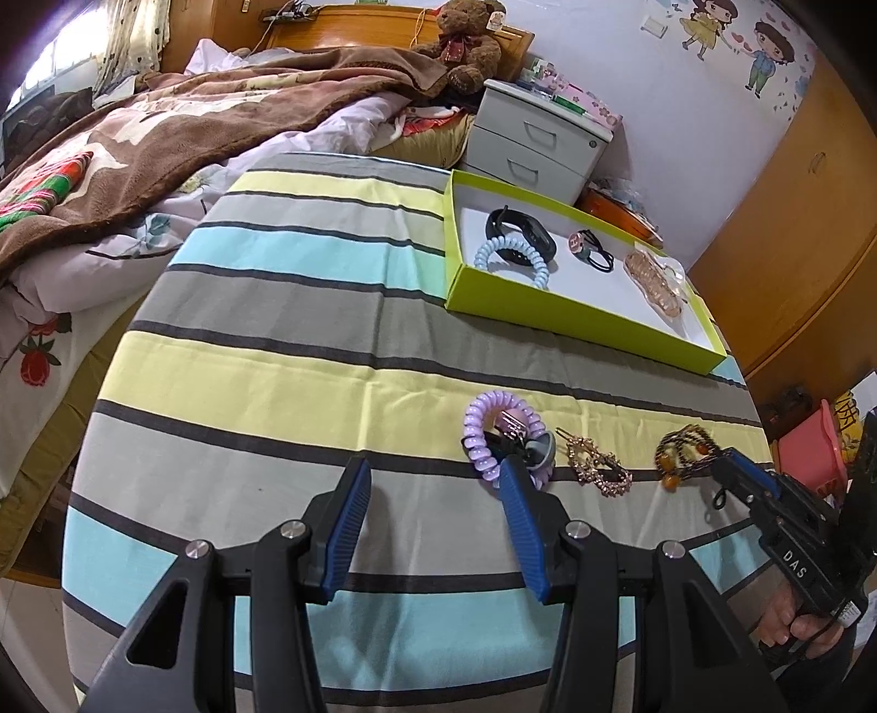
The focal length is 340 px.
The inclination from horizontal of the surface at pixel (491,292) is 88 degrees.
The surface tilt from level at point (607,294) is 1 degree.
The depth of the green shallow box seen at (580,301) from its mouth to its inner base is 3.1cm.
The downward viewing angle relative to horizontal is 51 degrees.
